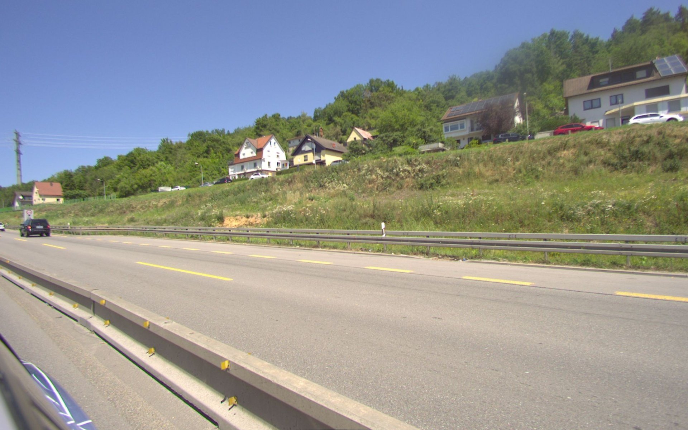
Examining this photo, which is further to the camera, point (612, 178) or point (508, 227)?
point (612, 178)

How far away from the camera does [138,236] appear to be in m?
32.7

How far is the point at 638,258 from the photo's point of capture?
11.1 metres

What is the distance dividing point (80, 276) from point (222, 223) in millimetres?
23087

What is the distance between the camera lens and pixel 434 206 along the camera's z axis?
18769 mm

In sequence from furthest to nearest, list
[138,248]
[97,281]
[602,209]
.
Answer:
[138,248]
[602,209]
[97,281]

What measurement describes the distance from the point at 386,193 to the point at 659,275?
2968cm

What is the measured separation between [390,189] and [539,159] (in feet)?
45.7

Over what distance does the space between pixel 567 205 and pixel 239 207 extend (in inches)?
1530

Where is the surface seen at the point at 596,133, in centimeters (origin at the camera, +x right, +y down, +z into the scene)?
(2362, -713, 3279)

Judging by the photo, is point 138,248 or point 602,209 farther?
point 138,248

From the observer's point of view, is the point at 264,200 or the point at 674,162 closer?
the point at 674,162

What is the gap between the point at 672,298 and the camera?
628 centimetres

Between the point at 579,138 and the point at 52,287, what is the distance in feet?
130

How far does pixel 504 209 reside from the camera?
16.4 m

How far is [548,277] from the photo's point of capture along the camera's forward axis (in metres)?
8.36

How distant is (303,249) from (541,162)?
25313mm

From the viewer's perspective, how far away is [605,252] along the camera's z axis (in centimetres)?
974

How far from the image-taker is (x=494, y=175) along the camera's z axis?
33464 mm

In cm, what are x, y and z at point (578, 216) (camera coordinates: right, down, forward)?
(963, 12, 1433)

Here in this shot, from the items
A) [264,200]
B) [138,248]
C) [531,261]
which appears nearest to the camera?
[531,261]

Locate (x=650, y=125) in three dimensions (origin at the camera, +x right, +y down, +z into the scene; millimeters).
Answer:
(26536, -7306, 30456)

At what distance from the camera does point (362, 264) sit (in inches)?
455
